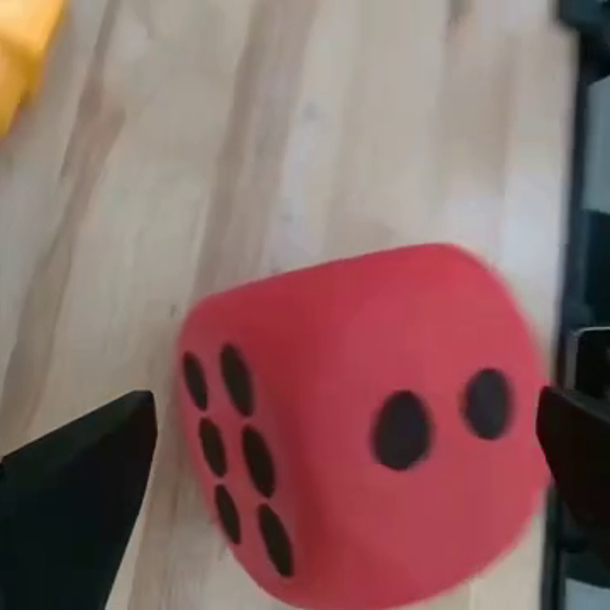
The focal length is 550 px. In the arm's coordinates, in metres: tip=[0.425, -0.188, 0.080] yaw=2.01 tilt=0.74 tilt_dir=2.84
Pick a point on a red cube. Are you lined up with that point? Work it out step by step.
Red cube: pixel (361, 373)
Spot straight below the gripper: (343, 406)
Gap right in the image ≈ 0.002 m
Gap up in the image ≈ 0.007 m
Image right, in the arm's axes = (cos(yaw), sin(yaw)) = (cos(2.01), sin(2.01)) = (-0.425, 0.905)
Image up, in the arm's axes = (-sin(yaw), cos(yaw)) = (-0.905, -0.425)
Move = gap right · image right + gap up · image up = 0.002 · (-0.425, 0.905) + 0.007 · (-0.905, -0.425) = (-0.007, -0.001) m
Target = tip + move = (0.425, -0.188) + (-0.007, -0.001) = (0.418, -0.189) m
Length of the move = √((-0.007)² + (-0.001)²) = 0.007 m
Lined up (within 0.02 m)? 0.007 < 0.02, so yes
